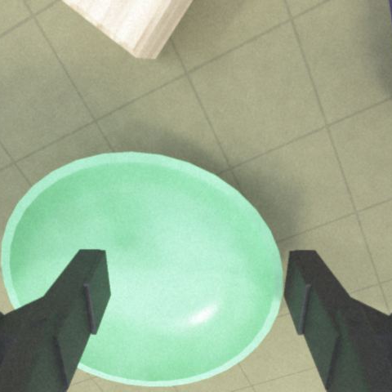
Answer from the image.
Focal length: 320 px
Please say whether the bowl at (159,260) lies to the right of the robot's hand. No.
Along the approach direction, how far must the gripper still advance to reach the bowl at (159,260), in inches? 0.6
